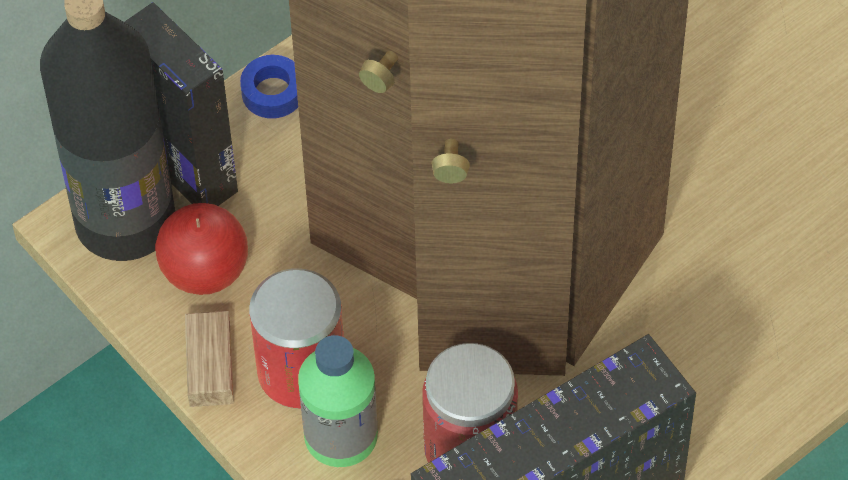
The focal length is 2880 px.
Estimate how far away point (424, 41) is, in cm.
200.1
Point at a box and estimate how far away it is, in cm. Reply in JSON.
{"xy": [189, 110], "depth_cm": 234.9}
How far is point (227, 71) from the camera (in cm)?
319.9
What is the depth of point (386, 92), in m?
2.20
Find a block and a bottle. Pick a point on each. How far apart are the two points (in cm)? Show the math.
Block: pixel (209, 359), depth ≈ 238.3 cm
Bottle: pixel (338, 403), depth ≈ 227.1 cm
Difference across the image ≈ 11.4 cm
Depth difference = 238.3 − 227.1 = 11.2 cm
Distance = √(difference across the image² + depth difference²) = √(11.4² + 11.2²) = 16.0 cm
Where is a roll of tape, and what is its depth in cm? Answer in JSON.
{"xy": [264, 72], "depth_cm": 255.2}
